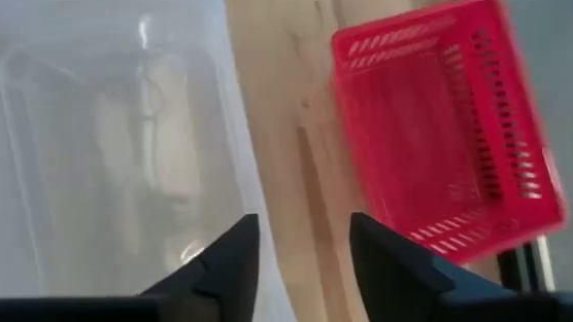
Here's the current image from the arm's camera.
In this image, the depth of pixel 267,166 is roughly 23.8 centimeters.
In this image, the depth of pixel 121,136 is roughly 22.4 centimeters.
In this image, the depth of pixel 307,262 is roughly 24.1 centimeters.
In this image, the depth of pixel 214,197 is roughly 23.2 centimeters.
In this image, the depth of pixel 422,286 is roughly 6.5 centimeters.
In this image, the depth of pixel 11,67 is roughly 21.4 centimeters.
